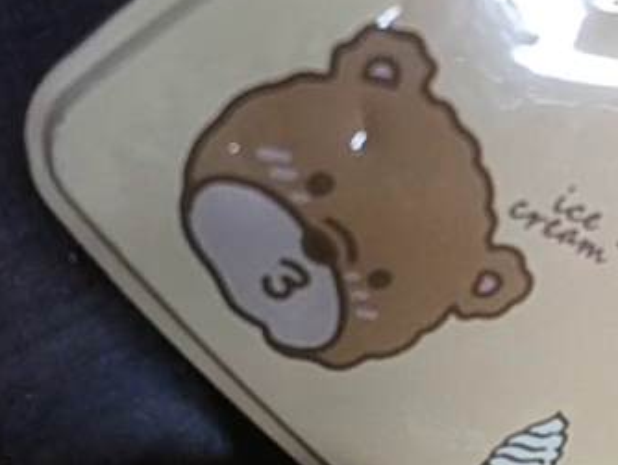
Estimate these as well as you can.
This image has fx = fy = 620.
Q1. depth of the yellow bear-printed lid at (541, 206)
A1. About 0.074 m.

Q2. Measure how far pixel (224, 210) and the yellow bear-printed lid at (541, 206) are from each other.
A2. About 0.039 m.

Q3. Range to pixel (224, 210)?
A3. About 0.075 m.

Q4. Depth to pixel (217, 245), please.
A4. About 0.077 m.

